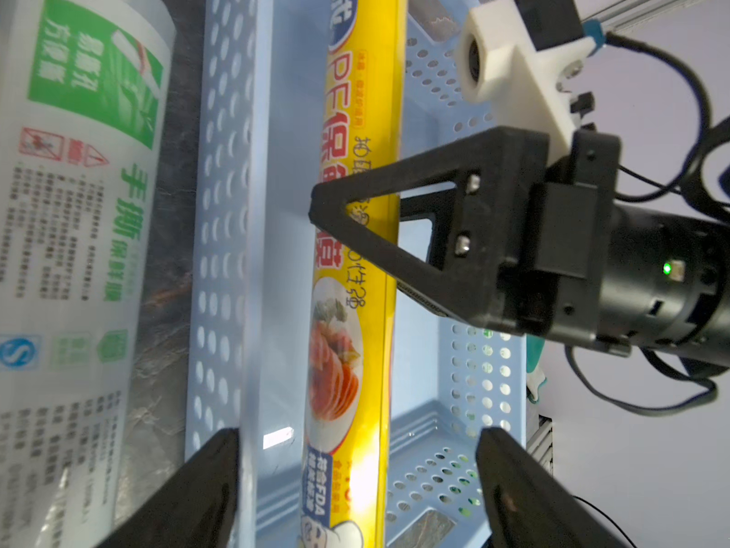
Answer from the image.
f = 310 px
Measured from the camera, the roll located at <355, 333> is 0.118 m away.
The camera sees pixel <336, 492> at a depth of 0.114 m.
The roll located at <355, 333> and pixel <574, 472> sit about 0.743 m from each other.
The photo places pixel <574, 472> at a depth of 0.626 m.
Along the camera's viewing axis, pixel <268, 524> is 0.172 m out.
